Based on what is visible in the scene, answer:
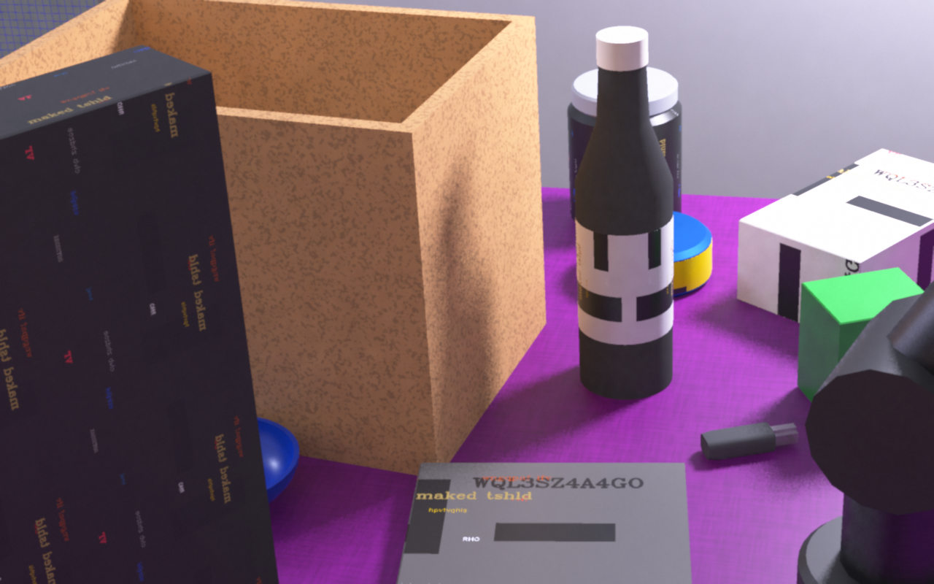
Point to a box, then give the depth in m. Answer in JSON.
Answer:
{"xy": [840, 231], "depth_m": 1.104}

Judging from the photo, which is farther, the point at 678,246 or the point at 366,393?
the point at 678,246

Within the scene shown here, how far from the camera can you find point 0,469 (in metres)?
0.693

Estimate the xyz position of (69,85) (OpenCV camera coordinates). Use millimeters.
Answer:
(-167, -87, 695)

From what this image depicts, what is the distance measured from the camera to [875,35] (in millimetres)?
1506

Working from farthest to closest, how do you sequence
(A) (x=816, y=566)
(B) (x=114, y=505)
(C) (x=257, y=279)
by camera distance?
(C) (x=257, y=279), (A) (x=816, y=566), (B) (x=114, y=505)

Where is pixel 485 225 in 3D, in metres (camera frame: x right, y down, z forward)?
(0.011, -0.041, 1.003)

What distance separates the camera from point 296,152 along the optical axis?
0.910m

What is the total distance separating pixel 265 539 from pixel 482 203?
10.85 inches

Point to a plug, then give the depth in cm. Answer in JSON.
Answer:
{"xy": [746, 440], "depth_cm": 97.5}

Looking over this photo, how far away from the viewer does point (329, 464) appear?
99.8 cm

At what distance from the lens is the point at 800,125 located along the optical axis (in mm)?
1562

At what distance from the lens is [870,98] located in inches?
60.39

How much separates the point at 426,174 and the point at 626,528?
221mm

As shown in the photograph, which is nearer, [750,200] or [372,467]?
[372,467]

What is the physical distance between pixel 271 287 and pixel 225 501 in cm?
20.3

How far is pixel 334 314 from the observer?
95.1 cm

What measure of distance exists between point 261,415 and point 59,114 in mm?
374

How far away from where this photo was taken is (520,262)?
1074mm
